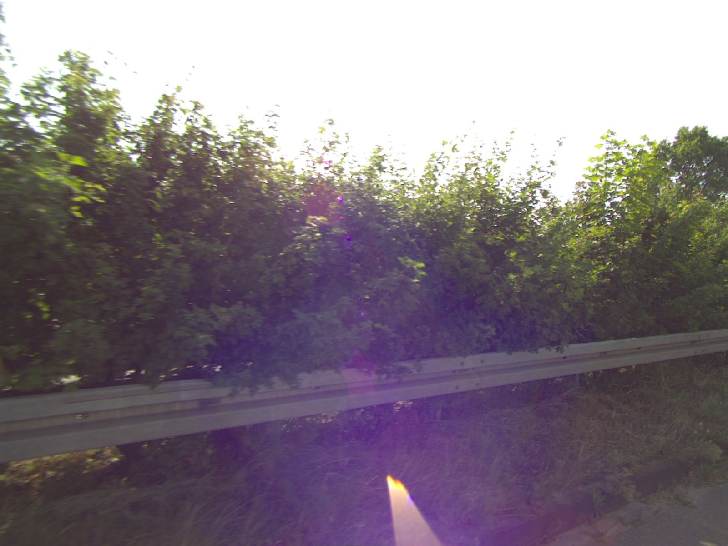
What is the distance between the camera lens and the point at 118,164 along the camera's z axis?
2.40 m

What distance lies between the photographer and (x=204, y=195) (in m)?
2.71

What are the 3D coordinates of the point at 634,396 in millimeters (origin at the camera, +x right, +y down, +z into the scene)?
(2895, 1273, 4847)

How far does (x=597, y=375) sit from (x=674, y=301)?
47.0 inches

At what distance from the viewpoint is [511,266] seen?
362cm

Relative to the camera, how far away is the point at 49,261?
6.61 feet

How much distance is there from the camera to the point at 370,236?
3.03m

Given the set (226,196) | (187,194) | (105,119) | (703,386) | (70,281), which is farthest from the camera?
(703,386)

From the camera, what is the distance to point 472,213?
3827mm

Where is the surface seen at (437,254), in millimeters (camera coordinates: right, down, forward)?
(531, -128, 3256)

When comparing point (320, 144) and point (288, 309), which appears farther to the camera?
point (320, 144)

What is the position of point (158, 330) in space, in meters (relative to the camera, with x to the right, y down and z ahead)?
(-1.00, 0.27, 2.15)

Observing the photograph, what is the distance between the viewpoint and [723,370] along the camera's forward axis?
20.1ft

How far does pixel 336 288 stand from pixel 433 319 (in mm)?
1049

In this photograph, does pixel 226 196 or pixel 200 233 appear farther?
pixel 226 196

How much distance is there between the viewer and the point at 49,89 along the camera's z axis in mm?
2108

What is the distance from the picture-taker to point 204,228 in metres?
2.66

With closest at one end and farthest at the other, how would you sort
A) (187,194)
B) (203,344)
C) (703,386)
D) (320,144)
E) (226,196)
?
1. (203,344)
2. (187,194)
3. (226,196)
4. (320,144)
5. (703,386)

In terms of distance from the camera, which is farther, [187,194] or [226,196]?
[226,196]

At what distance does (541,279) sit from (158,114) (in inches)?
115

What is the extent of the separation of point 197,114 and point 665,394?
5.27 m

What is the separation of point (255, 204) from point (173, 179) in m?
0.50

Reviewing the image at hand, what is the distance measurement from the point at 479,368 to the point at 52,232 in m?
3.09
